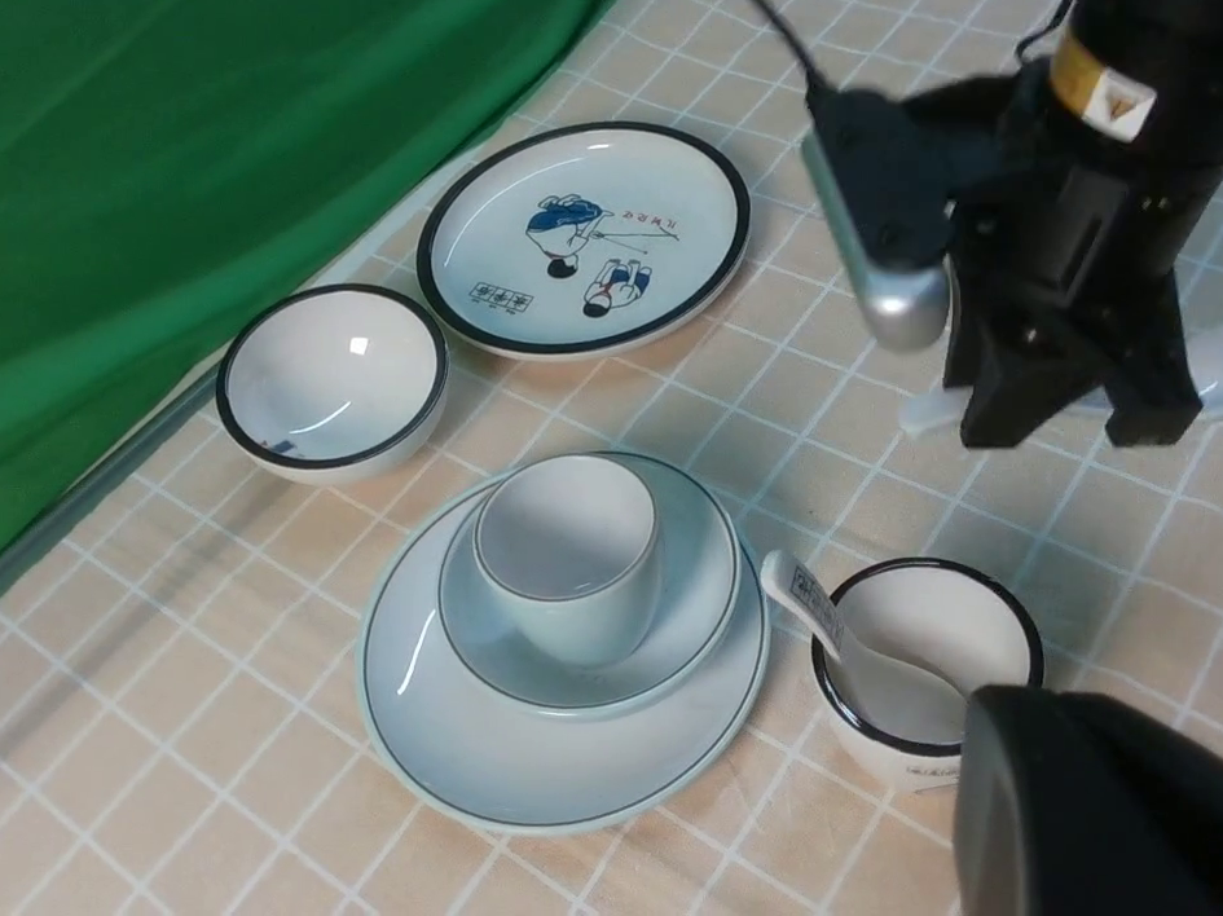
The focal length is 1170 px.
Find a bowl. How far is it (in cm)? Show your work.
Location: (334, 361)
Edges: (216, 384), (444, 384)
Size in the image = 444 - 216 = 228 px
Actual size ~ 11.2 cm
Depth = focal length * actual size / size in the image = 1170 * 11.2 / 228 = 57.5 cm
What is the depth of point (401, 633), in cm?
52.0
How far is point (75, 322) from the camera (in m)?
0.602
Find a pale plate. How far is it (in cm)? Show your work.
Location: (583, 245)
Edges: (417, 262), (748, 220)
Size in the image = sqrt((748 - 417)**2 + (262 - 220)**2) = 334 px
Actual size ~ 18.7 cm
Depth = focal length * actual size / size in the image = 1170 * 18.7 / 334 = 65.5 cm
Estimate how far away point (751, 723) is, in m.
0.483
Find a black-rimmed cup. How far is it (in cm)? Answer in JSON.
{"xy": [922, 603], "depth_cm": 44.3}
